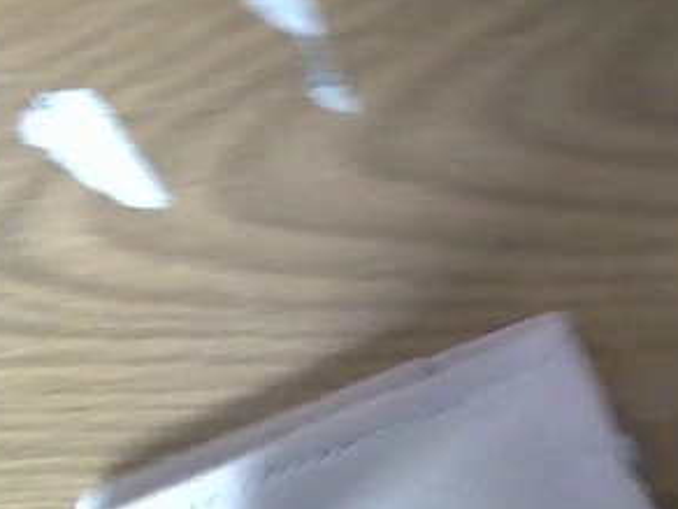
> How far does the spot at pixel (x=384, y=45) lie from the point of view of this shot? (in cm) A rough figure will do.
around 10 centimetres
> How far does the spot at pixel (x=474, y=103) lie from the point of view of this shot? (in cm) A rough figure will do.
around 10 centimetres
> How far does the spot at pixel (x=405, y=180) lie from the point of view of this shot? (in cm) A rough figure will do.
around 10 centimetres
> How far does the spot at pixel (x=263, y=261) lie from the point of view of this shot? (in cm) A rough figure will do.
around 11 centimetres
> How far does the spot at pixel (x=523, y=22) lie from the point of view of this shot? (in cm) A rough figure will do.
around 9 centimetres
